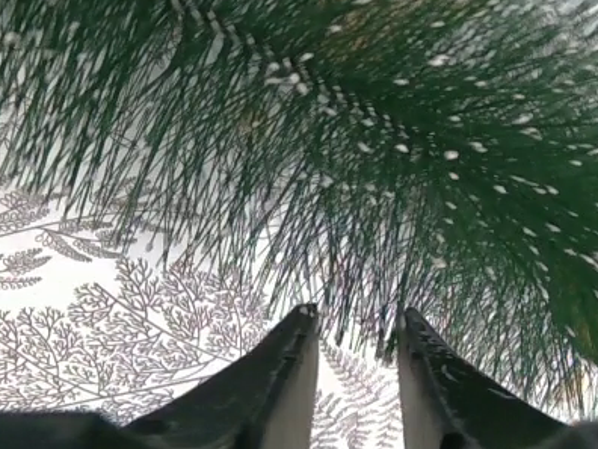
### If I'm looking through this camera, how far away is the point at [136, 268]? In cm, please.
20.7 cm.

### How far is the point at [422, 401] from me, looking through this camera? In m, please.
0.091 m.

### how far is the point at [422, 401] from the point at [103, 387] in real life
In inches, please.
6.1 in.

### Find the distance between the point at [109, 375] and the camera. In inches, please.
8.5 in.

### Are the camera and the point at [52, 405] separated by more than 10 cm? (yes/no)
Yes.

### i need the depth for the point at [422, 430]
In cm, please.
9.1 cm.

